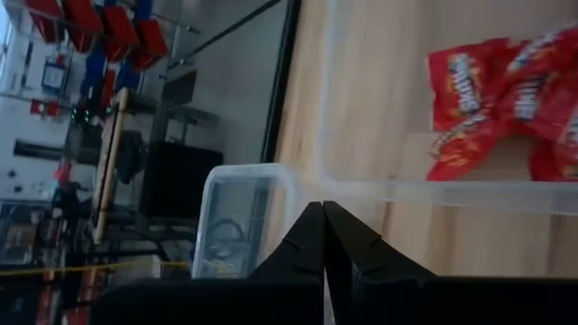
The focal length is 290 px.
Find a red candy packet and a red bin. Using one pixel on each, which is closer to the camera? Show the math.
Red candy packet: pixel (464, 144), depth ~ 24.7 cm
Red bin: pixel (121, 40), depth ~ 322.3 cm
Depths: 24.7 < 322.3
Answer: red candy packet
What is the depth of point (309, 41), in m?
0.505
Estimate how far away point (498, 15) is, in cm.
27.8
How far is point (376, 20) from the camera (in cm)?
39.6
